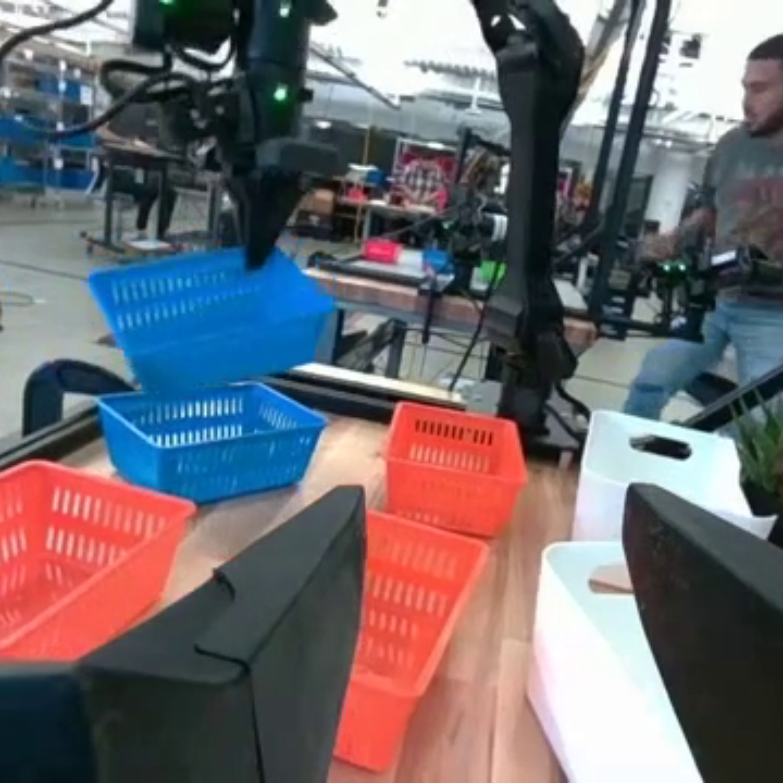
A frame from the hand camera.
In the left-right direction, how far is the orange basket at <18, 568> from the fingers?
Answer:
Approximately 10.2 in left.
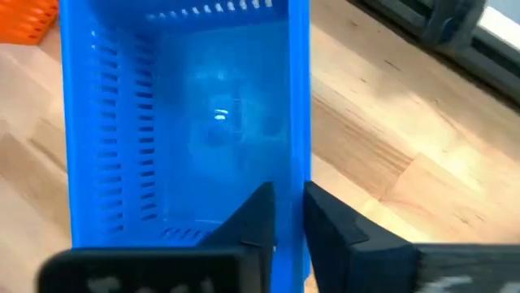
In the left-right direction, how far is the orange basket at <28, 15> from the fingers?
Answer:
Approximately 7.1 in left.
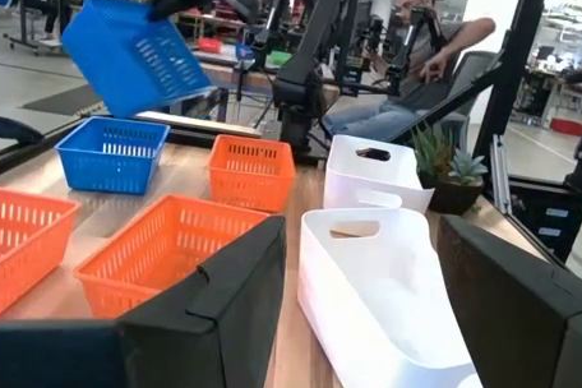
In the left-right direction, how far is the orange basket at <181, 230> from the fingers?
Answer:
Approximately 6.5 in left.
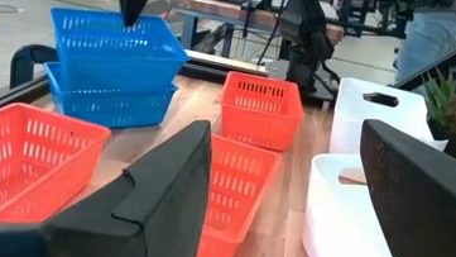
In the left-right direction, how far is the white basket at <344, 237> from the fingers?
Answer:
Approximately 2.1 in right.
